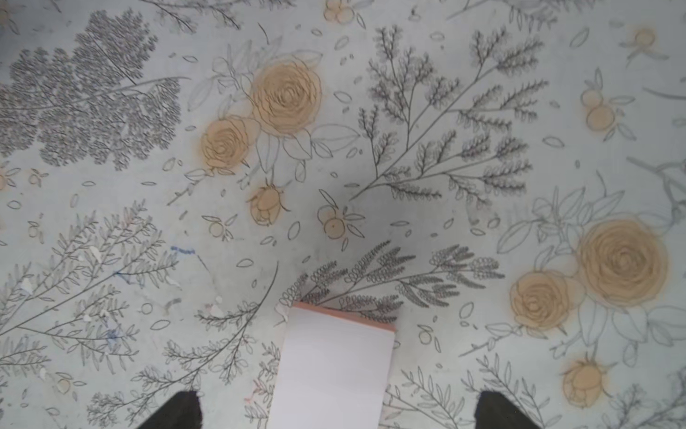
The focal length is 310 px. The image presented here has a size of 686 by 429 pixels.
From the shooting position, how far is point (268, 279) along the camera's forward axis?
0.16 metres

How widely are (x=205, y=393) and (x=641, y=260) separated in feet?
0.74

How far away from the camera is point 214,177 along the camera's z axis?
0.567 feet

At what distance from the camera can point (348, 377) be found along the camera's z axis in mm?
148

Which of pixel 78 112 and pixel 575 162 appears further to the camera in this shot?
pixel 78 112

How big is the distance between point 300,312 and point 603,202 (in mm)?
157

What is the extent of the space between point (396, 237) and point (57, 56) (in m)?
0.22

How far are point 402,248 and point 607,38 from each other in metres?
0.14

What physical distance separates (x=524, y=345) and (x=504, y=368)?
0.56 inches

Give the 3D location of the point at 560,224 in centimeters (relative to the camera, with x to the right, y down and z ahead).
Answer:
(10.6, 0.5, 15.5)

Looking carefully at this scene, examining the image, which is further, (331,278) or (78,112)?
(78,112)

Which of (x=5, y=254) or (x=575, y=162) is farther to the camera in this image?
(x=5, y=254)

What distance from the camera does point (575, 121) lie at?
161mm

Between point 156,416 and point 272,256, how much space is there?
0.09 metres

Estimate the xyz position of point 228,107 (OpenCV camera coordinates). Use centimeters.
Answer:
(-6.4, -5.5, 17.7)

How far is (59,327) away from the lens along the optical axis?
6.76 inches

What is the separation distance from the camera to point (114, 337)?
0.552 ft

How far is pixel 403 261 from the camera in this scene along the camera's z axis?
15.9 cm

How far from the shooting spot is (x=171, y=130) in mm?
178

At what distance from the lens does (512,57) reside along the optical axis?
0.547 feet

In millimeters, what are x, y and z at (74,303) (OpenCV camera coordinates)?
(-152, 47, 172)
